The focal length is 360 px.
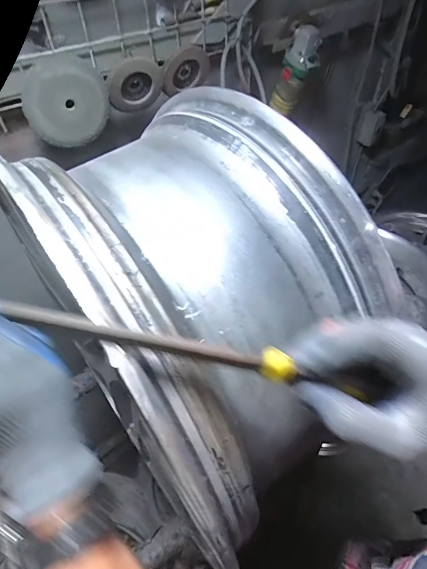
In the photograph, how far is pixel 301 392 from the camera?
0.772 ft

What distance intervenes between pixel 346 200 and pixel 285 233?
57 mm

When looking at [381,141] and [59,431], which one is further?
[381,141]

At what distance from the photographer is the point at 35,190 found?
0.918ft

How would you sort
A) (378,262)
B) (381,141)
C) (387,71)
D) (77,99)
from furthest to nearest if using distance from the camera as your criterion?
(381,141) > (387,71) > (77,99) > (378,262)

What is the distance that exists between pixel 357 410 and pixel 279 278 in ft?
0.395

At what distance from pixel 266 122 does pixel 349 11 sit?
2.046ft

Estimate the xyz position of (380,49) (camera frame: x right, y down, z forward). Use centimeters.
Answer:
(47.3, -66.6, 103.0)

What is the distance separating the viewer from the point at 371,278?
0.317m

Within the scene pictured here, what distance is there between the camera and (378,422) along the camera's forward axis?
0.222 metres

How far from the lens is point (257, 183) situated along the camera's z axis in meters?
0.320

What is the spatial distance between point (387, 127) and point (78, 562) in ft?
4.384

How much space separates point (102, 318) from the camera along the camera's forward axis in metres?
0.217

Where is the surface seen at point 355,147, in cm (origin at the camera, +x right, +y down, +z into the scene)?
(46.2, -44.4, 117.8)

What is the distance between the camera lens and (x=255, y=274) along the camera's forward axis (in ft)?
0.984

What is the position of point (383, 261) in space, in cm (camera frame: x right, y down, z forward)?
(14.4, -1.9, 30.8)

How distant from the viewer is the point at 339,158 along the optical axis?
1225 millimetres

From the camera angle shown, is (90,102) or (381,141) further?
(381,141)

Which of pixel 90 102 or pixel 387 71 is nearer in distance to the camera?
pixel 90 102

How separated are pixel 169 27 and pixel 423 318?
817 mm

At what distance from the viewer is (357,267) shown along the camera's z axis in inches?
12.46

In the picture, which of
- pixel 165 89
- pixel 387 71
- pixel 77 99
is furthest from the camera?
pixel 387 71

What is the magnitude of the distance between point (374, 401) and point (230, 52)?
2.146 feet
